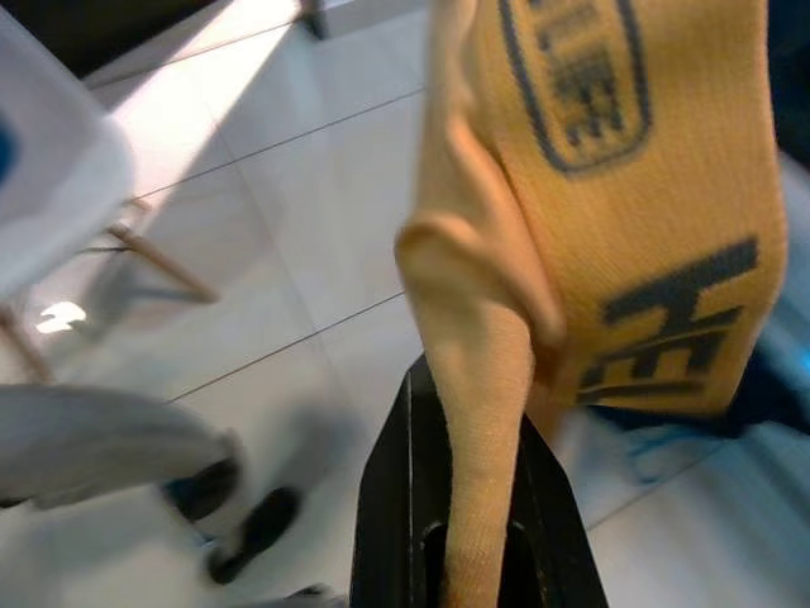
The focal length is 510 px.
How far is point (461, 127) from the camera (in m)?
0.079
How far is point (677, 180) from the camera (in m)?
0.070
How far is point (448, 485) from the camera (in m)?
0.068
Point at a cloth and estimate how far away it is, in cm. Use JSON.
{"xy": [489, 417], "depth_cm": 6.8}
